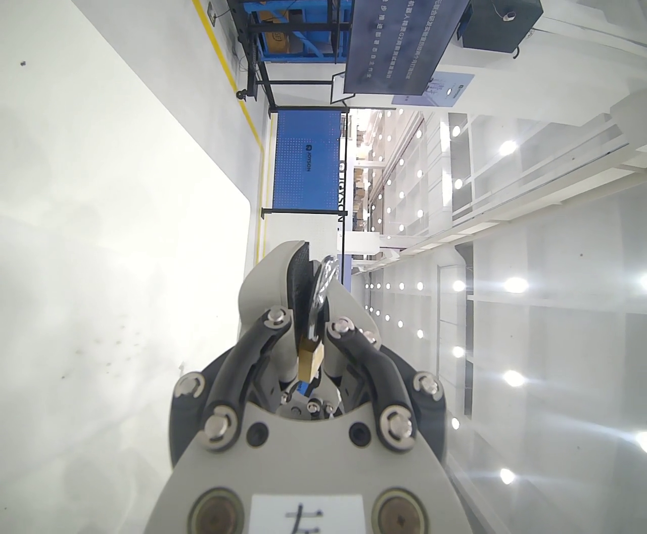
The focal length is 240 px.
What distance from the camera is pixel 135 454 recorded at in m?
0.305

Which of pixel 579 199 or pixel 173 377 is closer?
pixel 173 377

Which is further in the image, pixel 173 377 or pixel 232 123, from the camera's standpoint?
pixel 232 123

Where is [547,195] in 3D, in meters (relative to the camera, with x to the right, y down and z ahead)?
(4.015, -1.228, 3.927)

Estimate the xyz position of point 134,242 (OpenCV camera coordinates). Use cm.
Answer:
(-21.5, -2.9, 28.2)

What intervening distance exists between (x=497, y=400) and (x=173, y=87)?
7.108 metres

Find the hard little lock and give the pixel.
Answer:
(310, 359)

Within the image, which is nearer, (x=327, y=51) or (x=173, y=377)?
(x=173, y=377)

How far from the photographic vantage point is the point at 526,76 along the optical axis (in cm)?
231.3

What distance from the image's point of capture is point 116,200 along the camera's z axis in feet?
0.821

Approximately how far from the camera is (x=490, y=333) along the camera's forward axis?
17.242ft

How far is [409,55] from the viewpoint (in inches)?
73.76

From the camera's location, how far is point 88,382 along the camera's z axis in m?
0.231

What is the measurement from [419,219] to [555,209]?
357.0 centimetres

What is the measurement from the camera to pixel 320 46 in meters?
2.277

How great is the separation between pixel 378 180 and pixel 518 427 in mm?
7662

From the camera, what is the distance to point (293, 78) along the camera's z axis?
265.2 centimetres

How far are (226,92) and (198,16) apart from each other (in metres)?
0.528
